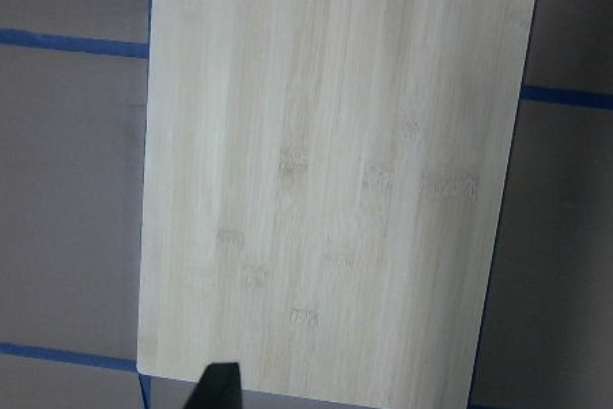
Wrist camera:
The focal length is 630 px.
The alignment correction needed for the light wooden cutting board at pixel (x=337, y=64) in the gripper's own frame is 4.1 cm to the left and 8.5 cm up.
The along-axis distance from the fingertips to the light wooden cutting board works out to 26.0 cm.
